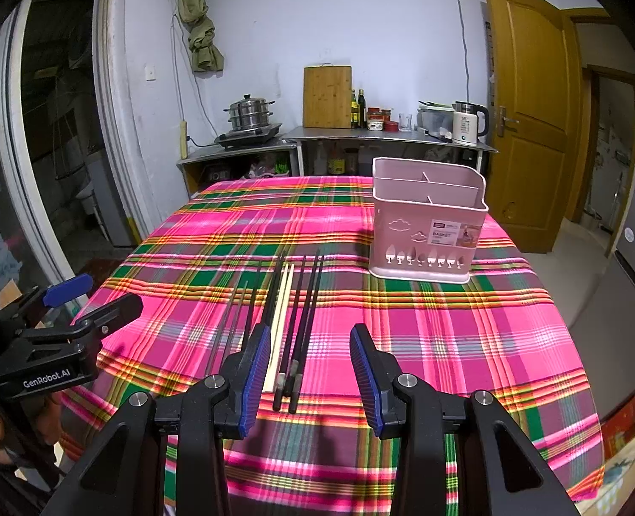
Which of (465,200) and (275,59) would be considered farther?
(275,59)

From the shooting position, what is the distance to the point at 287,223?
0.485 m

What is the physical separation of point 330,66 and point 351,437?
1.812m

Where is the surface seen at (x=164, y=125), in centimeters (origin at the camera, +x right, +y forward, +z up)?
(-85.8, 116.3, 76.6)

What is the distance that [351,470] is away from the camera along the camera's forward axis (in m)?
0.153

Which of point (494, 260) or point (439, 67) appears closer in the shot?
point (494, 260)

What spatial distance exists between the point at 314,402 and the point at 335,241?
27.1 centimetres

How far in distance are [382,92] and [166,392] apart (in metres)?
1.833

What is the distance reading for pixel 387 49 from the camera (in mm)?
1256

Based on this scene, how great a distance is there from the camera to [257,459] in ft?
0.533

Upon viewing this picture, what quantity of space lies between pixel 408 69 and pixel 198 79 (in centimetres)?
146.8

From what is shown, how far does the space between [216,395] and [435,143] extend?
4.623 feet

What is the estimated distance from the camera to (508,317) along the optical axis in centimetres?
26.2

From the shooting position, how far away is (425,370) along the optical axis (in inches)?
8.86

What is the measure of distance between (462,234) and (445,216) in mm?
35

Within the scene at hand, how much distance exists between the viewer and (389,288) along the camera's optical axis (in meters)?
0.326

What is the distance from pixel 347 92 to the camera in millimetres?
1416

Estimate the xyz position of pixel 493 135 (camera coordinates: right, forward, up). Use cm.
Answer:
(102.7, 114.3, 71.8)

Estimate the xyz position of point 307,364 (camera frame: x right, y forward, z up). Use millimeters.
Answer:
(-10, 243, -105)

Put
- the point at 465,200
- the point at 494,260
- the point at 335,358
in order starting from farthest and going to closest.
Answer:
the point at 494,260, the point at 465,200, the point at 335,358

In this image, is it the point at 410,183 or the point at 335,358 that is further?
the point at 410,183

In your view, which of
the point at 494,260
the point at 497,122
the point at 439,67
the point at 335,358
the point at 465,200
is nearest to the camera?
the point at 335,358

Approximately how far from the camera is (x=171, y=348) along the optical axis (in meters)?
0.261
